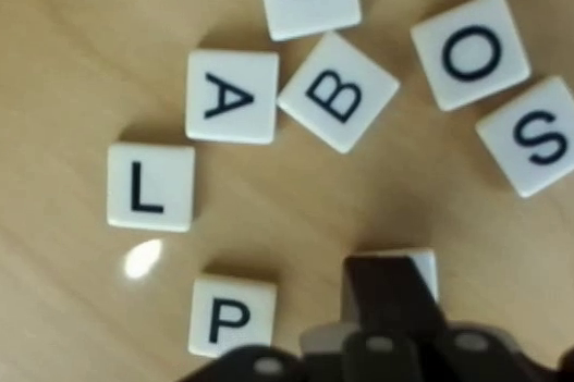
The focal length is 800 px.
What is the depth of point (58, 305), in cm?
18.7
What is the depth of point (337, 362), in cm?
13.1
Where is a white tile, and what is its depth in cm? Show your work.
Location: (537, 134)
Endpoints: (515, 98), (563, 175)
Size in the image = sqrt((563 - 515)^2 + (175 - 98)^2) = 91 px
Physical size ≈ 1.9 cm
Distance from the camera = focal length * physical size / size in the image = 800 * 1.9 / 91 = 16.7 cm
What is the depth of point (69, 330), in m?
0.189
